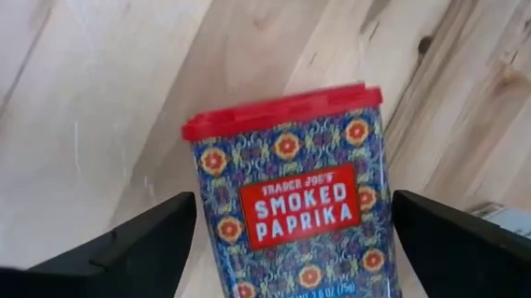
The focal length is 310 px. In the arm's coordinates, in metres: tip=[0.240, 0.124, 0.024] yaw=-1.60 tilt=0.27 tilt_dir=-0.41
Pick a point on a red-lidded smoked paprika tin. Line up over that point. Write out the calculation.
Red-lidded smoked paprika tin: at (294, 222)
Going straight down, the gripper lands at: (295, 209)
Gap right in the picture ≈ -0.004 m
Gap up in the picture ≈ 0.001 m
Picture right, in the arm's axes = (cos(yaw), sin(yaw)) = (cos(-1.60), sin(-1.60)) = (-0.029, -1.000)
Picture up, in the arm's axes = (-sin(yaw), cos(yaw)) = (1.000, -0.029)
Move = gap right · picture right + gap up · picture up = -0.004 · (-0.029, -1.000) + 0.001 · (1.000, -0.029) = (0.001, 0.004) m
Target = tip + move = (0.240, 0.124) + (0.001, 0.004) = (0.241, 0.128) m
Length of the move = √(0.001² + 0.004²) = 0.004 m
Already lined up (within 0.02 m)? 0.004 < 0.02, so yes
